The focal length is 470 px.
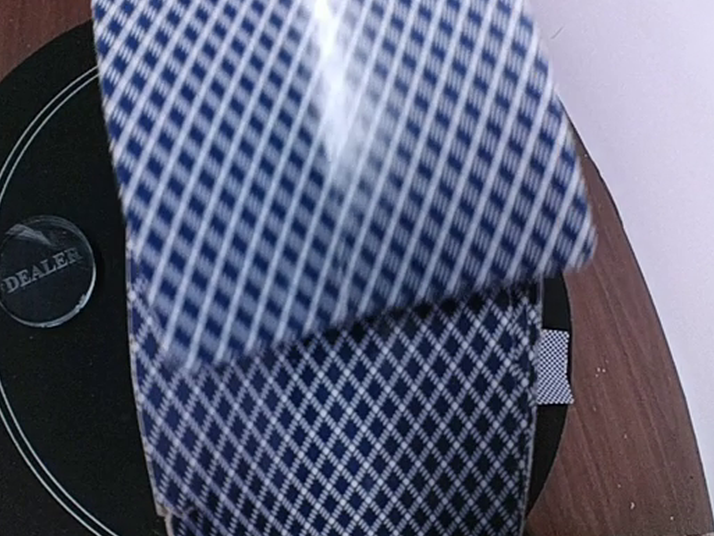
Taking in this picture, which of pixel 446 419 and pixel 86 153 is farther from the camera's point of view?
pixel 86 153

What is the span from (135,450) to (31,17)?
31.5 centimetres

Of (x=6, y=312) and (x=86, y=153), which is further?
(x=86, y=153)

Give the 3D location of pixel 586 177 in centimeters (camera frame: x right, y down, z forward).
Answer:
(25.7, -10.2, 48.1)

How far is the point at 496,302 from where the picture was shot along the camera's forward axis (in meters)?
0.066

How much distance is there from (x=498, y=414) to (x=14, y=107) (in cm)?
32.3

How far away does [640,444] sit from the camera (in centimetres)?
38.2

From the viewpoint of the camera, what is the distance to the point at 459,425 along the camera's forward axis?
65mm

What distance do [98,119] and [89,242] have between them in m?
0.087

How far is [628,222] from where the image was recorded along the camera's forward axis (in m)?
0.484

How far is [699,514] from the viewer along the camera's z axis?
1.304 feet

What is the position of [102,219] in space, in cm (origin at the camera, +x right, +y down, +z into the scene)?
(-14.7, -2.8, 24.6)

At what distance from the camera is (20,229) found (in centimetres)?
21.8

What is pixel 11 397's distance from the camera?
0.194 m

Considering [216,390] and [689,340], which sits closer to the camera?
[216,390]

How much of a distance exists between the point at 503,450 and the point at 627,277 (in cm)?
47.1

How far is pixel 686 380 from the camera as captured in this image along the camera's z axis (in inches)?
17.52

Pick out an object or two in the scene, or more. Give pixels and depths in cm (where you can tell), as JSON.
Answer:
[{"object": "lifted top card", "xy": [331, 148]}, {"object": "clear DEALER disc", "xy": [43, 270]}, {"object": "deck", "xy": [373, 496], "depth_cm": 6.2}]
